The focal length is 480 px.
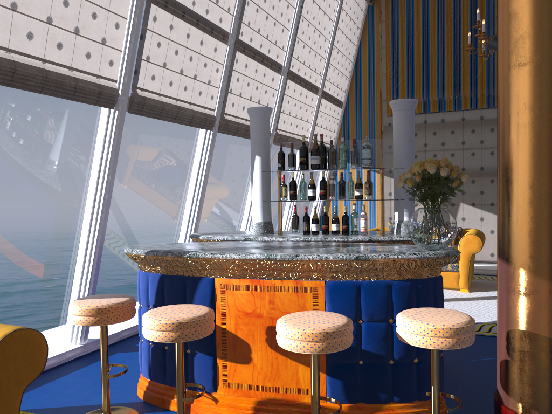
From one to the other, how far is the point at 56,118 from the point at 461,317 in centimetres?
2429

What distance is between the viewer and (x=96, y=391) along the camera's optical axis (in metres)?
3.51

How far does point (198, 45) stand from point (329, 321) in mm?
3488

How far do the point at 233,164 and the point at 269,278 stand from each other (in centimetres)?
2641

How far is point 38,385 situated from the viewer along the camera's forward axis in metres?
3.65

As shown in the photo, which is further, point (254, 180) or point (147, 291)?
point (254, 180)

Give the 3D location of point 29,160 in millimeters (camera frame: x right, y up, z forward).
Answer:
(-11790, 2378, 21987)

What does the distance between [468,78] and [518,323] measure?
6.74 m

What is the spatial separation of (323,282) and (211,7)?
3347 millimetres

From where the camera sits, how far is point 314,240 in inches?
153

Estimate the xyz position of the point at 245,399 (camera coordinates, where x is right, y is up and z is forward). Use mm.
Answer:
(-257, -1169, 2980)

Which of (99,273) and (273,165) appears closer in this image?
(273,165)

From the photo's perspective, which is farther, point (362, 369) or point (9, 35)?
point (9, 35)

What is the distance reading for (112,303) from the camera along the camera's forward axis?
2862 mm

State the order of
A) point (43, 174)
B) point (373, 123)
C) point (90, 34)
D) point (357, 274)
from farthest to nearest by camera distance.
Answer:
point (43, 174)
point (373, 123)
point (90, 34)
point (357, 274)

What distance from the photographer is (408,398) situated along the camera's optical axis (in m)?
2.86

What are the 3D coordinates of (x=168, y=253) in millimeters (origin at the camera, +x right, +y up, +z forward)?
(-752, -263, 3064)

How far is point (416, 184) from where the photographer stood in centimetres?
302

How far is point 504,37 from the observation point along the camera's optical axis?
2716 mm

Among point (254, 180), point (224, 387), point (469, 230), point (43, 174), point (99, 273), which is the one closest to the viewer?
point (224, 387)

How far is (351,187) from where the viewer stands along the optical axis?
3.99 m

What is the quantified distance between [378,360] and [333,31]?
21.0ft

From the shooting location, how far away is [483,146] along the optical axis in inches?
335
